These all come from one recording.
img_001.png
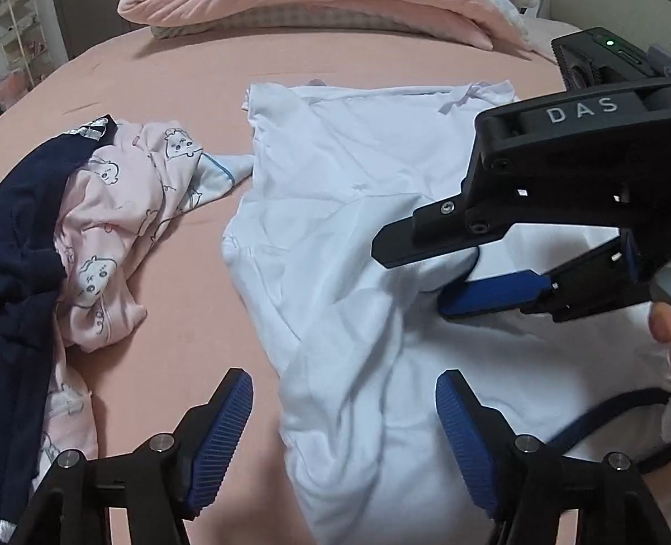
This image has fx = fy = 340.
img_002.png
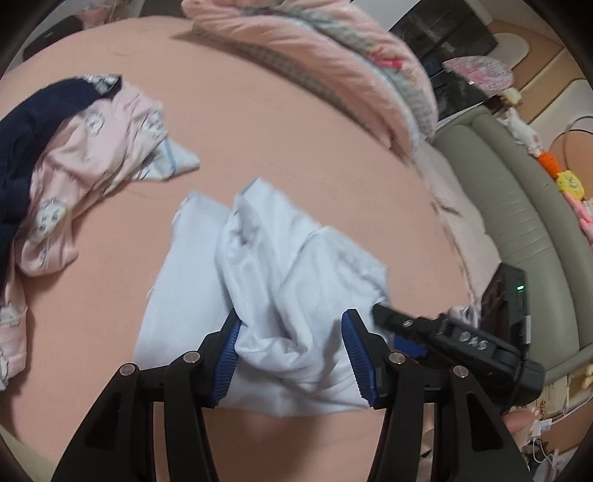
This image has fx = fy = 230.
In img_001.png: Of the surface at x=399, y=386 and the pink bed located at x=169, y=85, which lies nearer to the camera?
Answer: It looks like the surface at x=399, y=386 is nearer.
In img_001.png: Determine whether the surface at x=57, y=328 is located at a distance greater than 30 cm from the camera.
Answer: no
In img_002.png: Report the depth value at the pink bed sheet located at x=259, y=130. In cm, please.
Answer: Looks like 32.1 cm.
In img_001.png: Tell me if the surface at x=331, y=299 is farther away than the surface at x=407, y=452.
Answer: yes
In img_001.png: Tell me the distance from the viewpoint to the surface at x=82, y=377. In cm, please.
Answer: The surface at x=82, y=377 sits about 15.7 cm away.
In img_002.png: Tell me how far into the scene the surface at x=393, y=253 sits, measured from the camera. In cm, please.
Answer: Its depth is about 34.7 cm.
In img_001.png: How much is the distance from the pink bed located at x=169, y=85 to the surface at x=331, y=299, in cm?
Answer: 49.1 cm
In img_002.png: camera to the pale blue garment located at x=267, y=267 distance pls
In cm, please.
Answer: I'd say 12.6 cm.
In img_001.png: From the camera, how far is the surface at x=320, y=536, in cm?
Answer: Somewhere near 11.0 cm.
